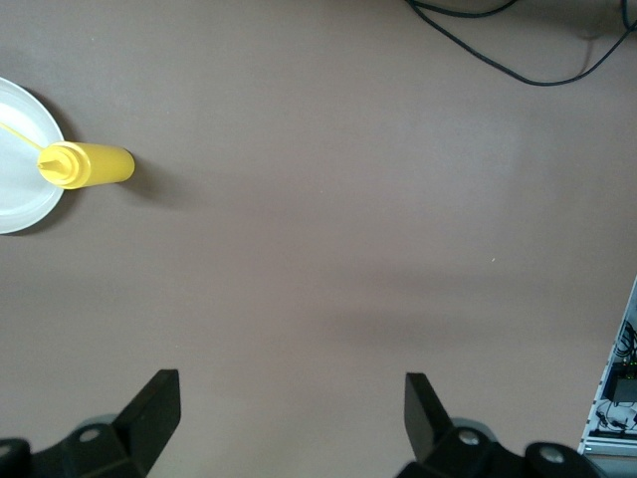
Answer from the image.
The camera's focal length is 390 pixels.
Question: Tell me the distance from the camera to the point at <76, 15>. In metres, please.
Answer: 0.480 m

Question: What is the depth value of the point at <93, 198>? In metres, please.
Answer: 0.522 m

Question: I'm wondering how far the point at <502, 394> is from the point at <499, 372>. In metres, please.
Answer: 0.044 m

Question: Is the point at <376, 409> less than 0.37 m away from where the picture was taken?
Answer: no

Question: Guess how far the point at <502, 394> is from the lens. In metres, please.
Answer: 0.664 m

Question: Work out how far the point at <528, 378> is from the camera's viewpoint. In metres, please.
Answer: 0.665 m

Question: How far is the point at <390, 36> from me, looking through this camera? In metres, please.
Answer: 0.530 m

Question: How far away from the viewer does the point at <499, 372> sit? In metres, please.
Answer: 0.655 m

